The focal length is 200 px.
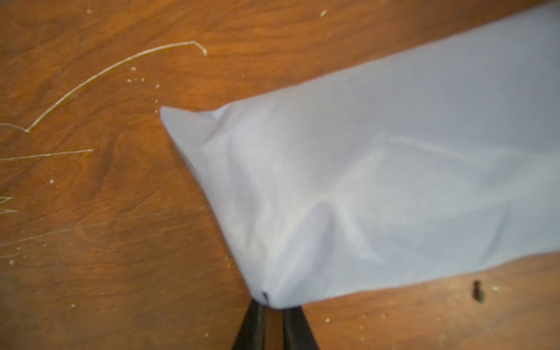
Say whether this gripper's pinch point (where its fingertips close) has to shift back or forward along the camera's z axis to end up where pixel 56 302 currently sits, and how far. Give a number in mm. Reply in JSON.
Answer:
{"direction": "forward", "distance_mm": 24}

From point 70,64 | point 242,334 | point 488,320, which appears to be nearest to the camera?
point 242,334

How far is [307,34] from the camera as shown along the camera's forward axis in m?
0.09

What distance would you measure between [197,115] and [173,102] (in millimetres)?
15

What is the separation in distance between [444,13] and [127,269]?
193 mm

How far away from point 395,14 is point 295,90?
0.168 feet

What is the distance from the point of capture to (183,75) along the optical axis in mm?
100

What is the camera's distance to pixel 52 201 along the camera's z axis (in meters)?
0.12

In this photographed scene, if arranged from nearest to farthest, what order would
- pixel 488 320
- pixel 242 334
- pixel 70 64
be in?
pixel 242 334
pixel 488 320
pixel 70 64

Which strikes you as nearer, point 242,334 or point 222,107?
point 242,334

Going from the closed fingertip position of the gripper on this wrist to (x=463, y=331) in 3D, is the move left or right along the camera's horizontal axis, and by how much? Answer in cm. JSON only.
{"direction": "right", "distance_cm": 8.4}

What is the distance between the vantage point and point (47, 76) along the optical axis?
0.11 m

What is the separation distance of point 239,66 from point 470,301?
0.15 m

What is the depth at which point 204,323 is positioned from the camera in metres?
0.11

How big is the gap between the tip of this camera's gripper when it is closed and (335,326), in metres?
0.03

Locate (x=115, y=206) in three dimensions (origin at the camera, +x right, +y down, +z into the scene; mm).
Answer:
(-89, 13, 110)

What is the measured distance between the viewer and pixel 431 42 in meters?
0.08

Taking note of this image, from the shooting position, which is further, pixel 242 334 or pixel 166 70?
pixel 166 70

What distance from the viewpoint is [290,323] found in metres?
0.07

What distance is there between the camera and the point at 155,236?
4.21 inches

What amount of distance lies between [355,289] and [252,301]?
47 millimetres

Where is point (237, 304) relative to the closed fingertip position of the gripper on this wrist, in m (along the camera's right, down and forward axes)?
(-0.020, 0.010, 0.007)

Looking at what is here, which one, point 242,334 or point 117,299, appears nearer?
point 242,334

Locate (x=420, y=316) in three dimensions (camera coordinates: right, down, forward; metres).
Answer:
(0.067, 0.059, 0.090)

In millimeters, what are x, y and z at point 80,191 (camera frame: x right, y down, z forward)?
(-112, 6, 112)

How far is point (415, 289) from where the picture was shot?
0.294 feet

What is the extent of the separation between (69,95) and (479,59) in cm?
20.1
